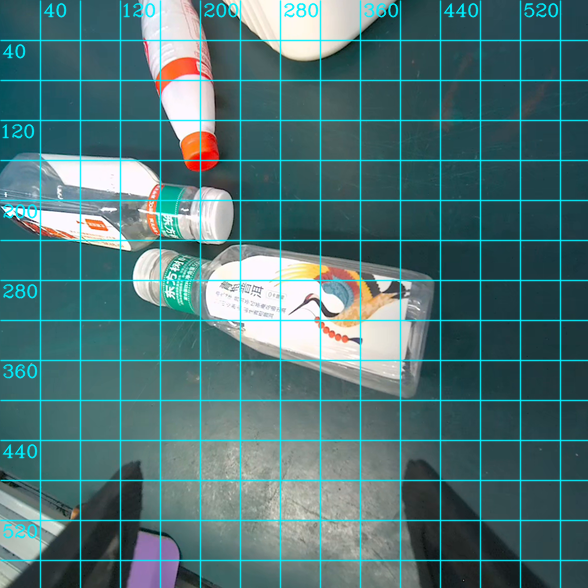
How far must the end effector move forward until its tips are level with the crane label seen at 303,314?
0.098 meters
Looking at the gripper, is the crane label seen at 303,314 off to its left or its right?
Right
